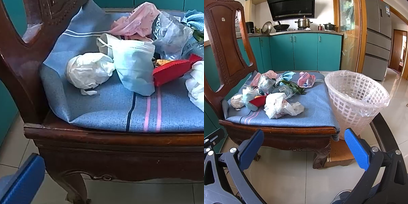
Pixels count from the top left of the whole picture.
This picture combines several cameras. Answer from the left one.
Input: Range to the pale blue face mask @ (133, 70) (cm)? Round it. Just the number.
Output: 27
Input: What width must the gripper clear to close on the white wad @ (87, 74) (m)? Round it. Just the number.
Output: 0.06
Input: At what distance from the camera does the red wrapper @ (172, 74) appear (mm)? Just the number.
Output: 263
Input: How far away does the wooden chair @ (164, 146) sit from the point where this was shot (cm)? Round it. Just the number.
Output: 25
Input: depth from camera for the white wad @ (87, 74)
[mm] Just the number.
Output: 286
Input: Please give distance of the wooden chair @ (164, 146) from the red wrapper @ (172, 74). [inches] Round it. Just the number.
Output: 4
